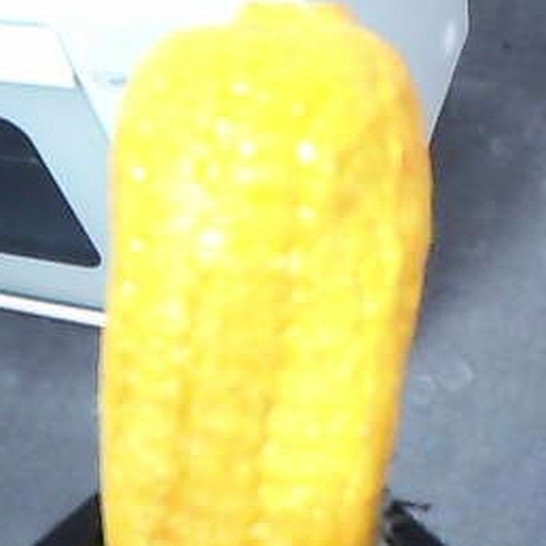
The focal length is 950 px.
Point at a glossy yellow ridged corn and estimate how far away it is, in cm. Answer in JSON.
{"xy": [269, 151], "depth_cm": 9.1}
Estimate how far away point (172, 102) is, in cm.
9.4
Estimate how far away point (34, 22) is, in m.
0.27
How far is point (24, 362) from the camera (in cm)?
46.3
